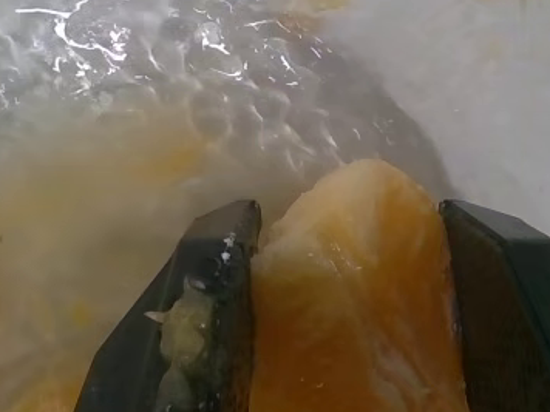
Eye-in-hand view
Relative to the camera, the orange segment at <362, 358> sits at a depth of 85 millimeters.
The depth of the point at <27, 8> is 112 millimeters.
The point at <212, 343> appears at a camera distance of 69 millimeters.
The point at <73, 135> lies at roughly 106 millimeters from the camera.
